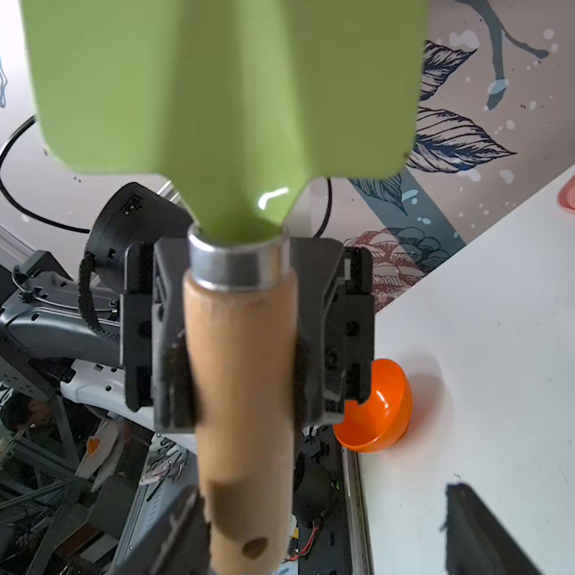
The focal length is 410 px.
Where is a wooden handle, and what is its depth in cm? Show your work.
Pixel: (255, 510)
Edge pixels: (195, 429), (293, 426)
Span in pixels = √((293 - 195)² + (429 - 426)²) = 98 px
True span ≈ 2.2 cm
Depth = focal length × true span / span in pixels = 410 × 2.2 / 98 = 9.2 cm
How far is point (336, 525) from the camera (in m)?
0.468
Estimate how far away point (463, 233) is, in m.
0.699
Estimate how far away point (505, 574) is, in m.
0.067
